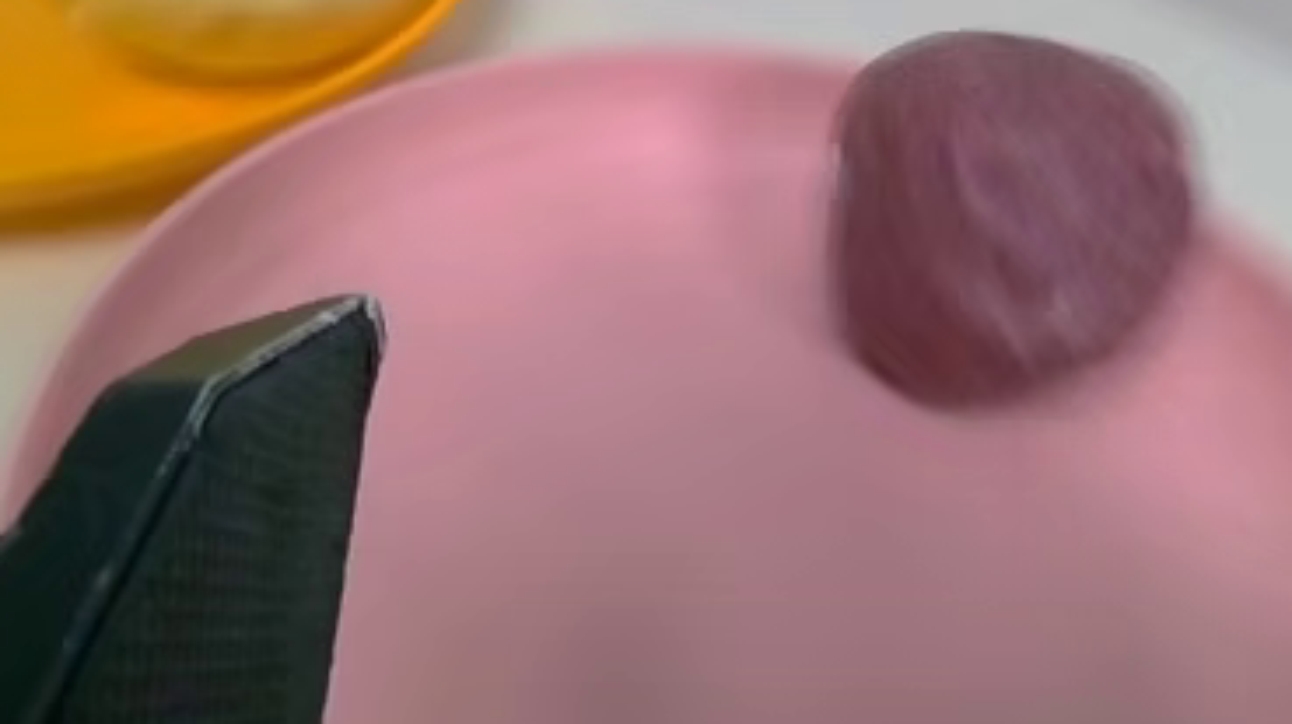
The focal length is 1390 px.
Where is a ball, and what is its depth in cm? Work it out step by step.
Pixel: (1013, 215)
Opposite edges: (828, 220), (1195, 220)
Span in the image = 1195 − 828 = 367 px
Real span ≈ 5.5 cm
Distance = focal length × real span ÷ span in the image = 1390 × 5.5 ÷ 367 = 20.8 cm
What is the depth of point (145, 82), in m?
0.252
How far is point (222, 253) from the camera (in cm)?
19.9
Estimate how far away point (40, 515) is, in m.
0.066
